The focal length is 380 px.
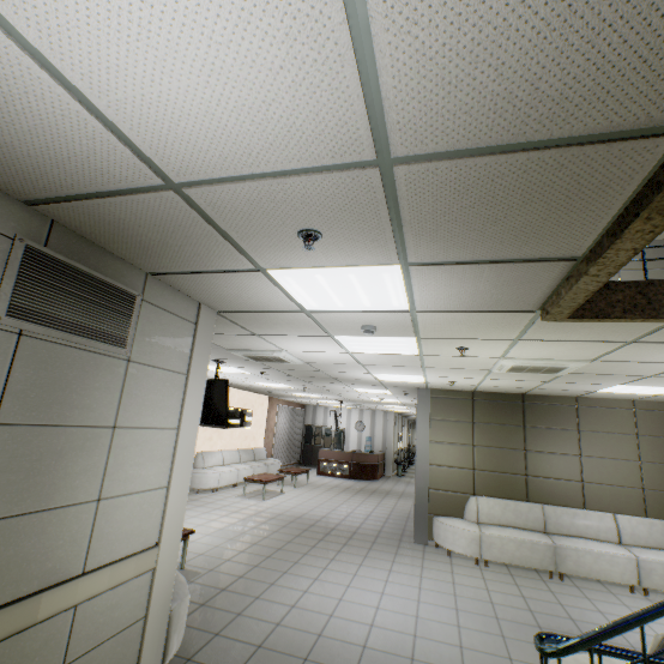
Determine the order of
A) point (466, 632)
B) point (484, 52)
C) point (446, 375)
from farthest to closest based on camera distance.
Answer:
point (446, 375)
point (466, 632)
point (484, 52)

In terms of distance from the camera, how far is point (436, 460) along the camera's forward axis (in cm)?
860

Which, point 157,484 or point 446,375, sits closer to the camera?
point 157,484

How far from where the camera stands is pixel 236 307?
3.72 meters

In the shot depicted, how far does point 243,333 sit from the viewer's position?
15.9 feet

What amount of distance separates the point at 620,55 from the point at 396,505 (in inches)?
510

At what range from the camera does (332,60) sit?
1.12m

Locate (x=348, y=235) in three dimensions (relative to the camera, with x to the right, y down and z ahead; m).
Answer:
(0.09, -0.54, 2.15)

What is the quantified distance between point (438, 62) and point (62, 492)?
9.62ft

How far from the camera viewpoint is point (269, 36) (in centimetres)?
106

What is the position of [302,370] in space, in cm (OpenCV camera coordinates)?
(-62, 80, 788)

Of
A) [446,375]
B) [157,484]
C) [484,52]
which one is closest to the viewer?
[484,52]

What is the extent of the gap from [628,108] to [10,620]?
3.55 meters

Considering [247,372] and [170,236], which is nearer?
[170,236]

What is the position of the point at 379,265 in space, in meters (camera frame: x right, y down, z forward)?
(0.31, -0.44, 2.54)

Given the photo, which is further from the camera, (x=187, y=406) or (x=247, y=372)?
(x=247, y=372)

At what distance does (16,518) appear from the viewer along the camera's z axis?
2075 millimetres

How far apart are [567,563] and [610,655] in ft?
16.8

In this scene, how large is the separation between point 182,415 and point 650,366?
17.7 feet

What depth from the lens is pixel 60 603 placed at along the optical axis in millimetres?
2288

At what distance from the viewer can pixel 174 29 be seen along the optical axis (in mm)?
1052

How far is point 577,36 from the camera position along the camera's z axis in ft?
3.33

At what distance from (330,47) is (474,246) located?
4.55 feet
